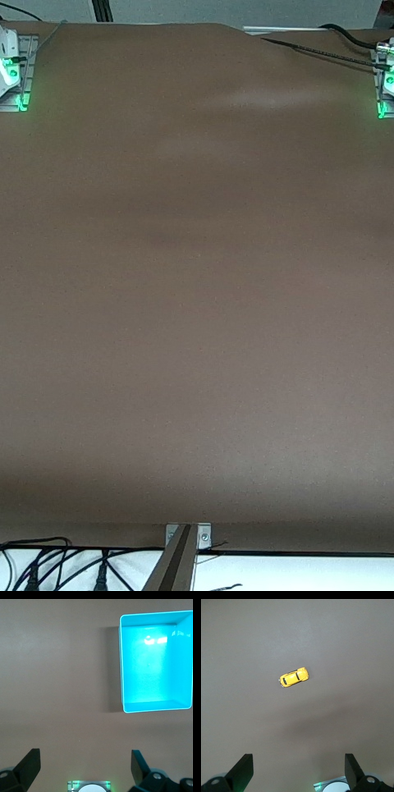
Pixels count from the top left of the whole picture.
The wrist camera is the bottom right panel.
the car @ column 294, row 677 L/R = Left.
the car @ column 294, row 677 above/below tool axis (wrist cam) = Up by 4 in.
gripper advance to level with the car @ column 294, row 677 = 16 in.
